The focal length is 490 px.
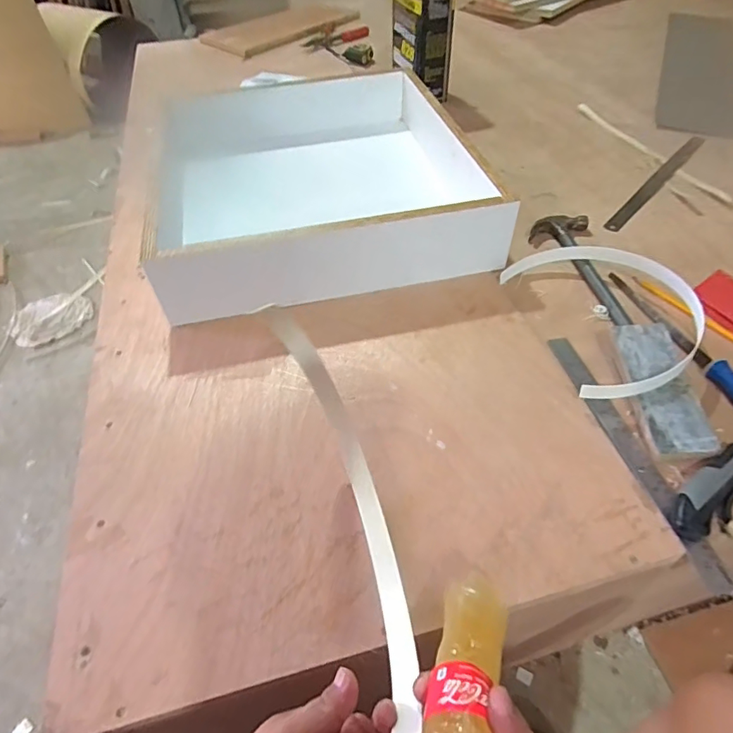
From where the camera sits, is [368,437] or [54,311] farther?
[54,311]

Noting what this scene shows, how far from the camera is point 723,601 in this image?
0.771 meters

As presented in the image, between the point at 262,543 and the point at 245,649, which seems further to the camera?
the point at 262,543

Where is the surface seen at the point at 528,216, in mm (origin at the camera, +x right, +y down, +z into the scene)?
(276, -256, 834)

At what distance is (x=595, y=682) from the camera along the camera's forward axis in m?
0.727

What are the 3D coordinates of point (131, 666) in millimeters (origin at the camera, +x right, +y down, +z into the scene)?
(-203, 259, 424)

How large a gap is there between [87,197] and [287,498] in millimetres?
1540

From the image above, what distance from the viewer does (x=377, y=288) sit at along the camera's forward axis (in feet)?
2.372

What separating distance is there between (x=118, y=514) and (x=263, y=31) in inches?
61.29

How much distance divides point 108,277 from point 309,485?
19.78 inches

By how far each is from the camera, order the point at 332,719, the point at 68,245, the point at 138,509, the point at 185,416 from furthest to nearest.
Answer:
the point at 68,245
the point at 185,416
the point at 138,509
the point at 332,719

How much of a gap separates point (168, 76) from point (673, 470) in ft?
4.964

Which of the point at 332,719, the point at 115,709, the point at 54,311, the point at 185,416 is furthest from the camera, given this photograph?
the point at 54,311

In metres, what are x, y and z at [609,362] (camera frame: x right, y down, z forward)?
(0.305, -0.005, 0.615)

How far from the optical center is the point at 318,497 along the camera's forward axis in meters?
0.521

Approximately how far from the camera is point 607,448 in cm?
54.4

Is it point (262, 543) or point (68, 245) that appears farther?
point (68, 245)

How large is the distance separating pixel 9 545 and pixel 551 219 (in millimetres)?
1095

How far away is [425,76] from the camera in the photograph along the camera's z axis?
1087mm

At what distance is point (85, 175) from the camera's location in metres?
1.653

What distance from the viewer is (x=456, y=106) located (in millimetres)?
1107

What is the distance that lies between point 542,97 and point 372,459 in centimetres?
100.0

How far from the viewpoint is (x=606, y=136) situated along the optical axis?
1.003 m
